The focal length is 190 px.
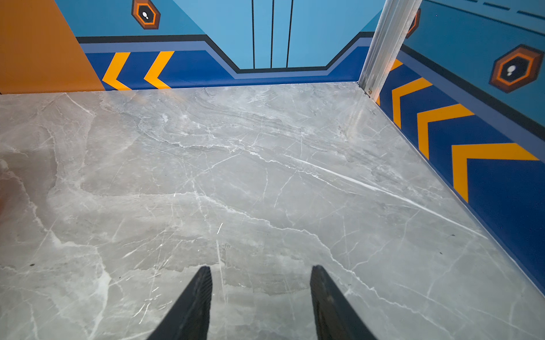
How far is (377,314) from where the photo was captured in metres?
0.164

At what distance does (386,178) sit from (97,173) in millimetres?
370

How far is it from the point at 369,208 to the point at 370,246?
0.042m

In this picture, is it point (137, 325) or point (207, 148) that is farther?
point (207, 148)

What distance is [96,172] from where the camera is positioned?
0.241 m

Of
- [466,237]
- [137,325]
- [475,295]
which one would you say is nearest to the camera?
[137,325]

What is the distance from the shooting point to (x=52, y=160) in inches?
9.84

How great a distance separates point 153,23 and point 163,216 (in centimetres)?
33.5

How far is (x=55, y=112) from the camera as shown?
0.315m

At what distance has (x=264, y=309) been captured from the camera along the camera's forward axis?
161 millimetres

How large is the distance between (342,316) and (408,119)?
1.380 feet

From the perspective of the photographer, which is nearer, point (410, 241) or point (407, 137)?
point (410, 241)

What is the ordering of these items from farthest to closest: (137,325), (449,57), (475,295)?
(449,57)
(475,295)
(137,325)

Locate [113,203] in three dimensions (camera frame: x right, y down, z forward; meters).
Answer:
(-0.180, 0.035, 0.215)

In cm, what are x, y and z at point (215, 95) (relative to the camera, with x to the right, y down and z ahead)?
(-11.2, -13.6, 36.9)

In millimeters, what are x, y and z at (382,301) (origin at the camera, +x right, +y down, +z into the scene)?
(93, 105, 170)

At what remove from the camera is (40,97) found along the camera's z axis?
343 millimetres

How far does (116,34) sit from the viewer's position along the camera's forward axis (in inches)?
13.28

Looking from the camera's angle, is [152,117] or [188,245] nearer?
[188,245]

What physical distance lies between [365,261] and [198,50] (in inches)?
16.85

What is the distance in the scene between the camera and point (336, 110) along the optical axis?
0.349m

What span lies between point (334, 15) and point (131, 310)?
50.1 cm

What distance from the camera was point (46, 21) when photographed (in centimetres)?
31.1
